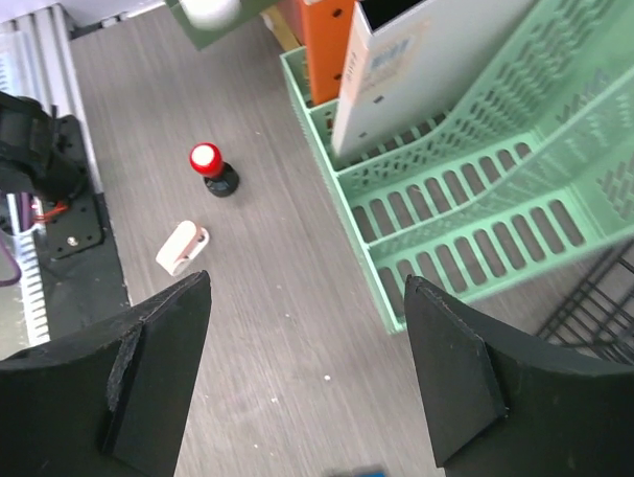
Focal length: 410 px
The distance from the camera to pixel 358,245 is 410 mm.
The depth at pixel 468,210 is 406 mm.
From the look of it, pixel 67,184 is 495 mm from the camera.
The range from the camera to pixel 140,284 is 490 mm.
Taking depth into account, pixel 468,210 and pixel 502,173 are 117 mm apart.
Measured from the camera, the farther of pixel 568,66 and pixel 247,210 is pixel 247,210.
From the look of it, pixel 502,173 is 485 mm from the camera.
